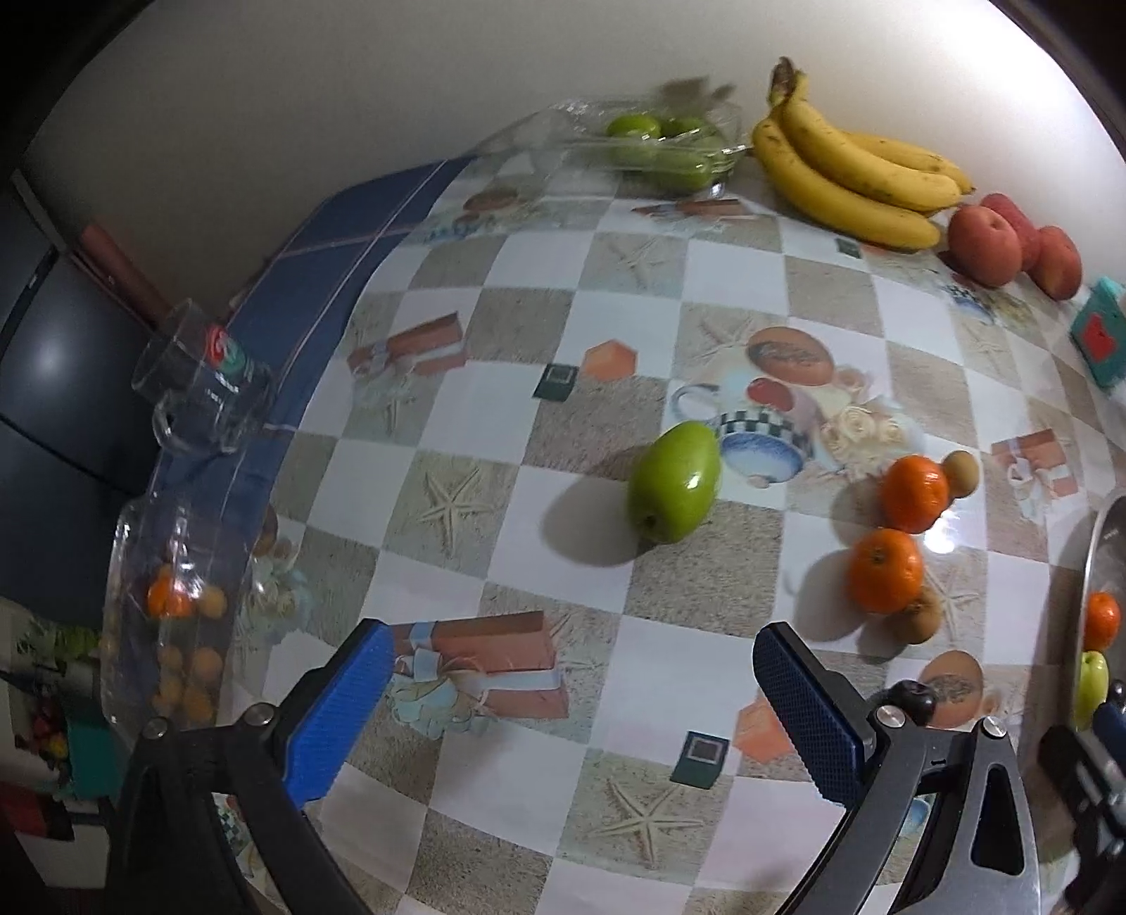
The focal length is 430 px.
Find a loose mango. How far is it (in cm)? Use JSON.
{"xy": [675, 481], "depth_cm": 16.6}
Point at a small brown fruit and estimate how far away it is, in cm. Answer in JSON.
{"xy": [920, 614], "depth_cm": 13.5}
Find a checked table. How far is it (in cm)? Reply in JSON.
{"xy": [534, 394], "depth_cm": 23.3}
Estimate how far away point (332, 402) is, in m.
0.27
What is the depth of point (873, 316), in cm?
20.8
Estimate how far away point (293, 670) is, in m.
0.20
